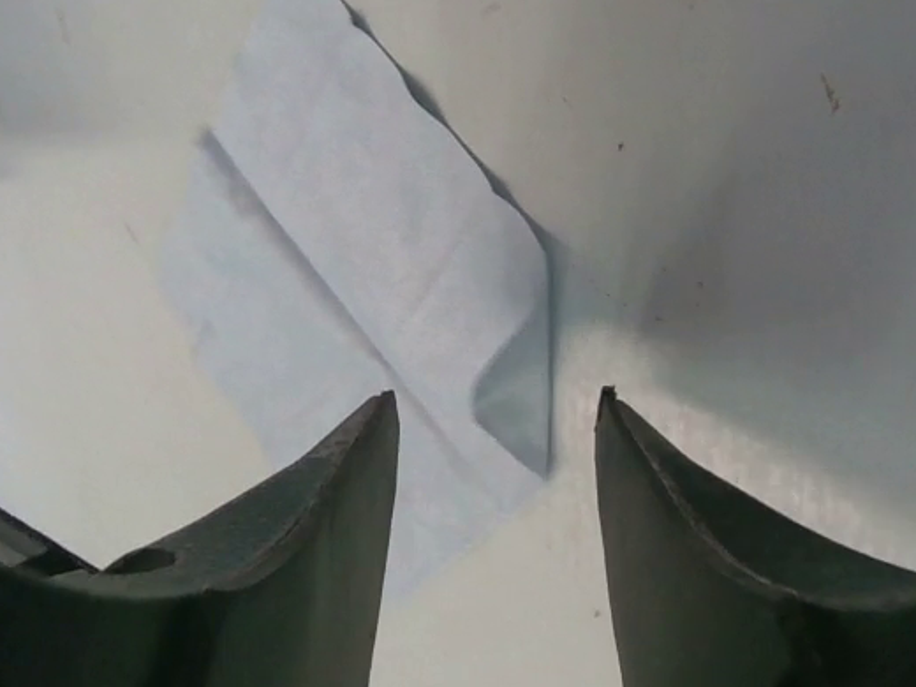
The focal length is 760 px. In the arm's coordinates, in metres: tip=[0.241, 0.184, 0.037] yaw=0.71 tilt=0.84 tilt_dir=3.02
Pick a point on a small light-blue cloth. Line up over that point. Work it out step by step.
Small light-blue cloth: pixel (354, 270)
Where the gripper would land: (567, 374)
Offset right in the picture ≈ -0.065 m
Offset up in the picture ≈ 0.015 m
Picture right, in the arm's axes = (cos(yaw), sin(yaw)) = (cos(0.71), sin(0.71)) = (0.758, 0.652)
Picture up, in the arm's axes = (-sin(yaw), cos(yaw)) = (-0.652, 0.758)
Move = offset right × picture right + offset up × picture up = -0.065 × (0.758, 0.652) + 0.015 × (-0.652, 0.758) = (-0.059, -0.031) m
Target = tip + move = (0.241, 0.184) + (-0.059, -0.031) = (0.182, 0.153) m
Distance to move = √((-0.059)² + (-0.031)²) = 0.067 m
Lined up before moving (within 0.02 m)? 0.067 ≥ 0.02, so no
